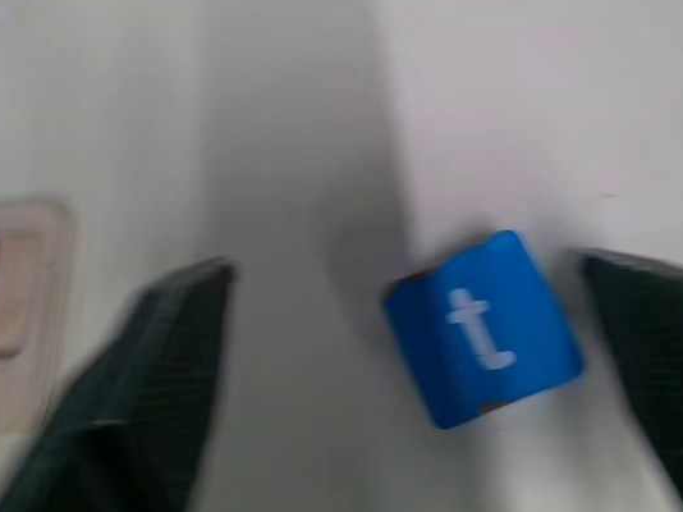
In reality, the blue block located at x=482, y=332 is 31 mm wide.
Seen from the camera, the blue block located at x=482, y=332 lies at a depth of 96 mm.
